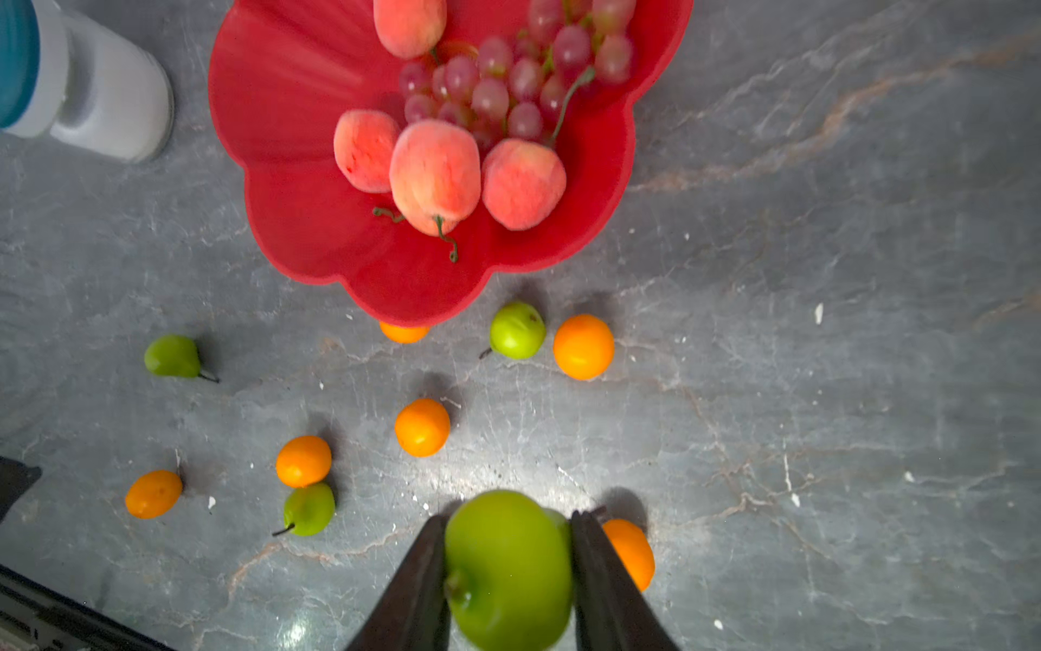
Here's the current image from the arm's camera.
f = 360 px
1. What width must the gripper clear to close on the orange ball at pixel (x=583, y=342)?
3.1 cm
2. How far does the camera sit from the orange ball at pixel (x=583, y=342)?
18.4 cm
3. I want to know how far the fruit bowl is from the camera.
22.7 cm
